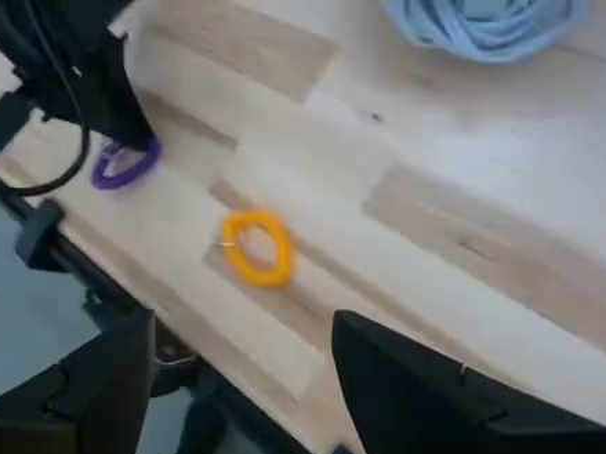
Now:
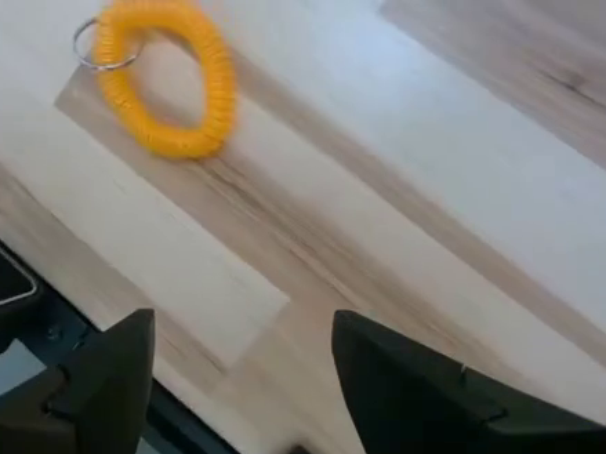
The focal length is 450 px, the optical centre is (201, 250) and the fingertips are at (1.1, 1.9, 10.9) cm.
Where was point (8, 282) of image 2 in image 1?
[181, 351]
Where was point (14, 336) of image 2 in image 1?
[181, 383]
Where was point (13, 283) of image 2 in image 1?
[183, 352]
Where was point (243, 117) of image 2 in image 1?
[299, 265]
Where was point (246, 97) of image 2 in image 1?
[299, 254]
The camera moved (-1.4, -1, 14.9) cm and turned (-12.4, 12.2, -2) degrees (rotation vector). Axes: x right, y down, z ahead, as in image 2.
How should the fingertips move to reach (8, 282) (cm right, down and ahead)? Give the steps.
Same point in image 1: (181, 351)
Lens distortion: small
With the camera's turn undone = (181, 351) rotated by (12.4, -12.2, 2) degrees = (82, 251)
Shift in x = 82 - 8 = 74 px
Pixels from centre = 82 - 201 = -119 px
Depth = (focal length * move right - pixels from centre * move ahead) / shift = (450 * (-1.4) - (-119) * 14.9) / 74 = (-630 - (-1773.1)) / 74 = 1143.1 / 74 = 15.4 cm
Right of the camera = (x - centre x) * depth / focal length = (8 - 201) * 15.4 / 450 = -6.6 cm
Down from the camera = (y - centre y) * depth / focal length = (282 - 250) * 15.4 / 450 = 1.1 cm
Offset = (right, down, depth) - fingertips = (-6.6, 1.1, 15.4) - (1.1, 1.9, 10.9) = (-7.7, -0.8, 4.5) cm
Between the fingers? no
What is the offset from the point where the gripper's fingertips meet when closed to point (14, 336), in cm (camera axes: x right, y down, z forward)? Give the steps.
Same point in image 1: (181, 383)
Lens distortion: small
With the camera's turn undone = (181, 383) rotated by (12.4, -12.2, 2) degrees = (82, 282)
Shift in x = 82 - 14 = 68 px
Pixels from centre = 82 - 201 = -119 px
Depth = (focal length * move right - pixels from centre * move ahead) / shift = (450 * (-1.4) - (-119) * 14.9) / 68 = (-630 - (-1773.1)) / 68 = 1143.1 / 68 = 16.8 cm
Right of the camera = (x - centre x) * depth / focal length = (14 - 201) * 16.8 / 450 = -7.0 cm
Down from the camera = (y - centre y) * depth / focal length = (336 - 250) * 16.8 / 450 = 3.2 cm
Offset = (right, down, depth) - fingertips = (-7.0, 3.2, 16.8) - (1.1, 1.9, 10.9) = (-8.1, 1.3, 5.9) cm
Between the fingers? no
